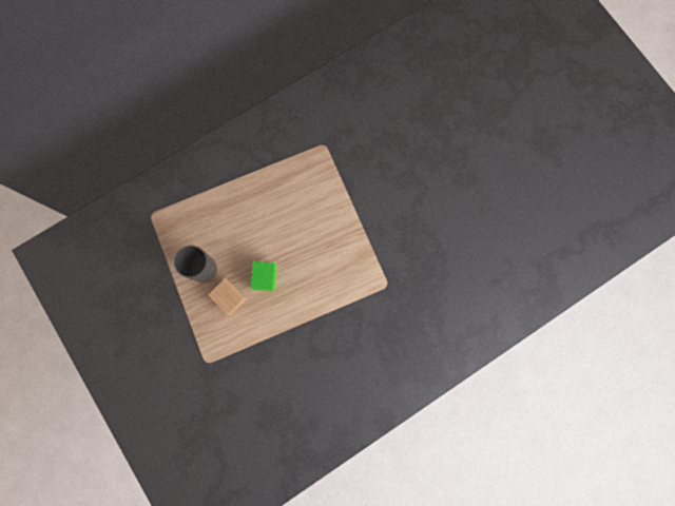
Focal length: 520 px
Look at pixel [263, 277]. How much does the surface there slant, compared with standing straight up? 90°
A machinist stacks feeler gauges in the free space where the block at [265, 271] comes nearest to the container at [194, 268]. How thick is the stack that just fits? 69 millimetres
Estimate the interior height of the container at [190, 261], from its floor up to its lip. 81 millimetres
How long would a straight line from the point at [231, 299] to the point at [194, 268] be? 98 millimetres
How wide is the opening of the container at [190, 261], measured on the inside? 52 millimetres
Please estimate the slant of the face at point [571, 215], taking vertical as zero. 90°
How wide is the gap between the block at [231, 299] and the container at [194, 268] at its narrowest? 21 millimetres
